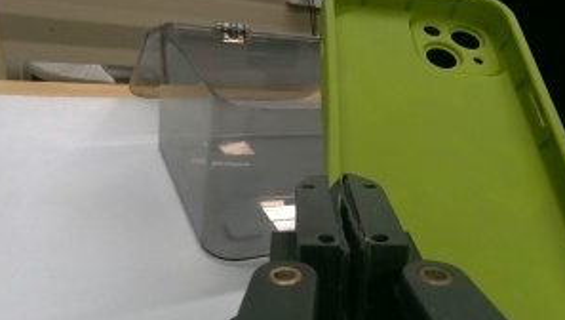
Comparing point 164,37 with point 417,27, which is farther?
point 164,37

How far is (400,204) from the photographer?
0.11m

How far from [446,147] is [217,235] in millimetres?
145

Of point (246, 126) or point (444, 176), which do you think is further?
point (246, 126)

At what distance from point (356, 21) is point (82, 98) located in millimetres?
330

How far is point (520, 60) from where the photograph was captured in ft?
0.47

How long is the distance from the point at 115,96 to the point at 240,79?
15.0cm

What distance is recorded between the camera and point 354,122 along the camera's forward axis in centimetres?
13.0

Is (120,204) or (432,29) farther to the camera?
(120,204)

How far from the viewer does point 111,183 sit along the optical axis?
290 millimetres

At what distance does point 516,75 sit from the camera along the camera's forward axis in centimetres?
14.4

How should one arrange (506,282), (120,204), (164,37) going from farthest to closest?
1. (164,37)
2. (120,204)
3. (506,282)

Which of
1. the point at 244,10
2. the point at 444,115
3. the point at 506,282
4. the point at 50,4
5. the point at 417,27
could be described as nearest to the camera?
the point at 506,282

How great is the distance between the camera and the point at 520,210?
0.11 metres

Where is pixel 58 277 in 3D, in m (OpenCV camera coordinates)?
(-0.114, 0.060, 0.208)

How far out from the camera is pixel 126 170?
0.31 metres

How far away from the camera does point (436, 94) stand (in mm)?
142

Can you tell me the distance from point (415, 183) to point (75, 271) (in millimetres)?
183

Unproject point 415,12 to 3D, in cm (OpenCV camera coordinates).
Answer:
(5.5, -6.1, 17.3)

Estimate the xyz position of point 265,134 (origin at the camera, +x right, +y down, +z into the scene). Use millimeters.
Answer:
(-8, -12, 206)

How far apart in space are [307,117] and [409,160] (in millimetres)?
94

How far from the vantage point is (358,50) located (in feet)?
0.51
